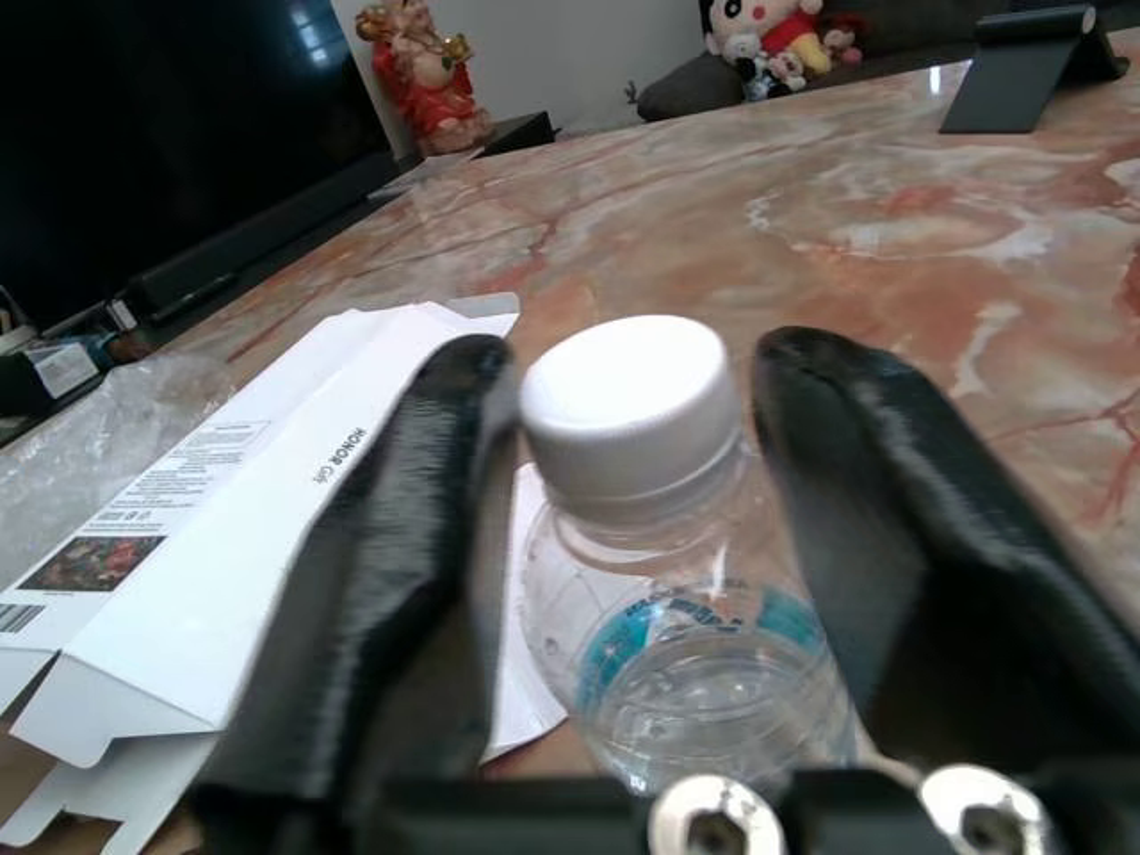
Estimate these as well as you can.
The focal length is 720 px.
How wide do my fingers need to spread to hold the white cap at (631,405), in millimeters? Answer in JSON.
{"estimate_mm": 25}
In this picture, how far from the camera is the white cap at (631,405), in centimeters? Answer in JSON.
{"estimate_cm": 8.1}
